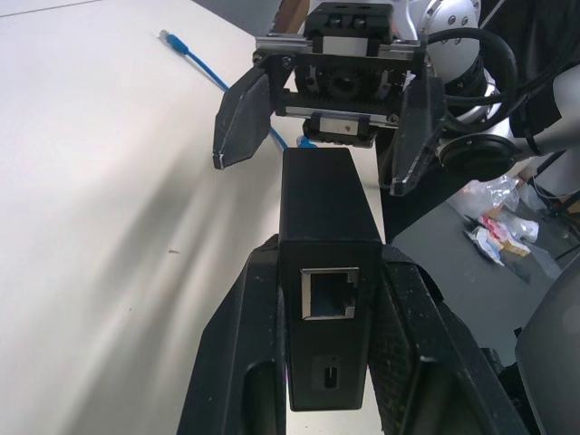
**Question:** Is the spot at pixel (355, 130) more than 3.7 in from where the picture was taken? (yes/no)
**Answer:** Yes.

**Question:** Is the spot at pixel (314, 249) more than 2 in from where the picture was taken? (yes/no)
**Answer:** Yes.

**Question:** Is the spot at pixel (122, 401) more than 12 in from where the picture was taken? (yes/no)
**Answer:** No.

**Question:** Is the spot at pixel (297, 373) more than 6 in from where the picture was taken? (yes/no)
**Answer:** No.

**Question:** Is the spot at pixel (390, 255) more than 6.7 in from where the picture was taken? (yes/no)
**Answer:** No.

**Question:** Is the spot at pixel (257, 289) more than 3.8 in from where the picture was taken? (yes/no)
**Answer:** No.

